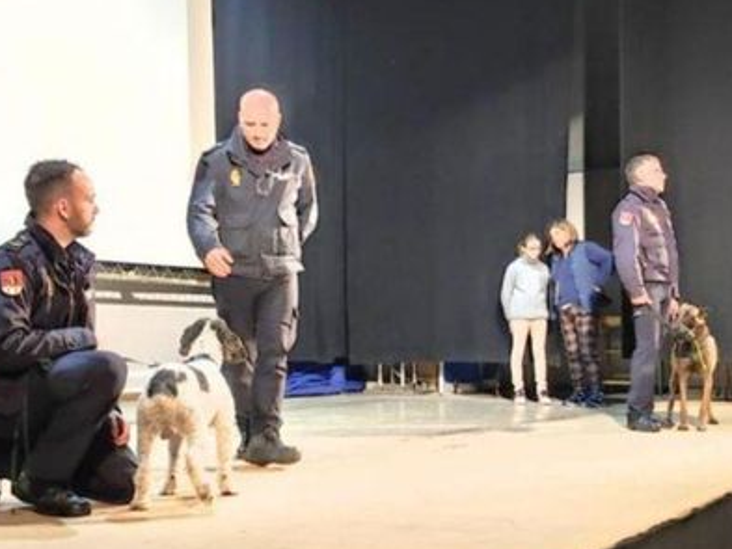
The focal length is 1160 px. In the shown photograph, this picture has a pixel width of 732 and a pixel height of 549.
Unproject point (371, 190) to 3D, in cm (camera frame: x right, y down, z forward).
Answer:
(4, -66, 912)

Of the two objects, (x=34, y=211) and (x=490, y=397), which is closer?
(x=34, y=211)

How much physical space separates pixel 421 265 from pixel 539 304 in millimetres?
1101

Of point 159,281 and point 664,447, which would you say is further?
point 159,281

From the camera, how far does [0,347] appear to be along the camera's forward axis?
290 cm

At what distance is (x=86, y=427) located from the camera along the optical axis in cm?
307

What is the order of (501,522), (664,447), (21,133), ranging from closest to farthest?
1. (501,522)
2. (664,447)
3. (21,133)

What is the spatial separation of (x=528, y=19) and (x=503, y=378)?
2899mm

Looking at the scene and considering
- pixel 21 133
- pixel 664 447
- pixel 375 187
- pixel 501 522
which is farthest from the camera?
pixel 375 187

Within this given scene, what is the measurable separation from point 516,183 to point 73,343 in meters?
5.89

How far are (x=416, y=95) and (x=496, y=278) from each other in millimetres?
1540

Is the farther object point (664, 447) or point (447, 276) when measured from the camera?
point (447, 276)

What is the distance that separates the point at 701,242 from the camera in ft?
24.9

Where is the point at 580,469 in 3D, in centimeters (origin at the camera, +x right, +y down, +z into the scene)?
(73, 66, 393)

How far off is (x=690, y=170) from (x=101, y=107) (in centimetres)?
413

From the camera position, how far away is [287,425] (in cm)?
622

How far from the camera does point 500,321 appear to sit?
28.4 ft

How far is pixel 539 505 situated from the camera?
10.0 ft

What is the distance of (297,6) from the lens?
9405mm

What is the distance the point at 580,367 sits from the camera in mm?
8178

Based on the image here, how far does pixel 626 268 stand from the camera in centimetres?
530

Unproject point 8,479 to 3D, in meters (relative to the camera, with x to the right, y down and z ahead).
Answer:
(-1.04, 0.59, 3.33)

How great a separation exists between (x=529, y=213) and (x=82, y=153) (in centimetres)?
323
